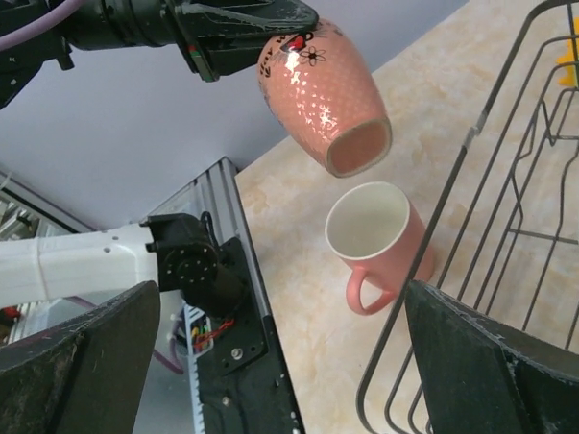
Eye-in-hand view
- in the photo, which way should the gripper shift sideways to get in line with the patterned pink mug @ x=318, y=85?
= right
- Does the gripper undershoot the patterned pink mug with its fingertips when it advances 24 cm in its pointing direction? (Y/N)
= N.
